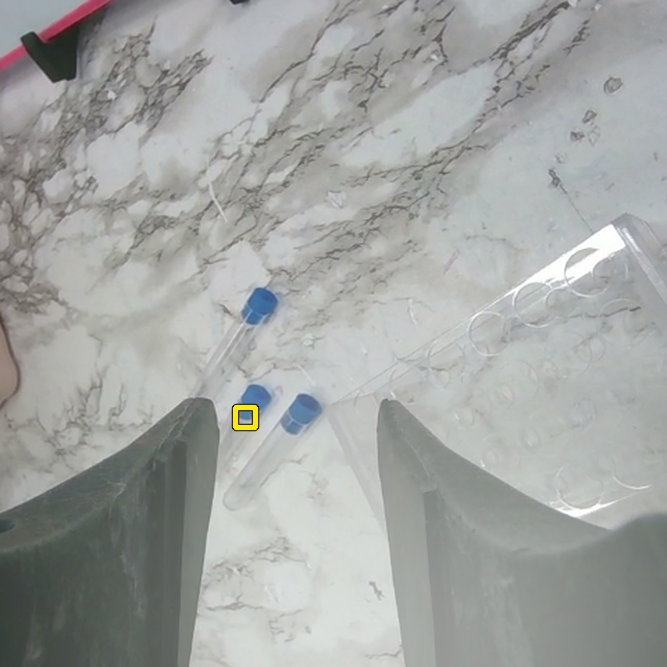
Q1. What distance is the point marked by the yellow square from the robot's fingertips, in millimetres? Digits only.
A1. 169

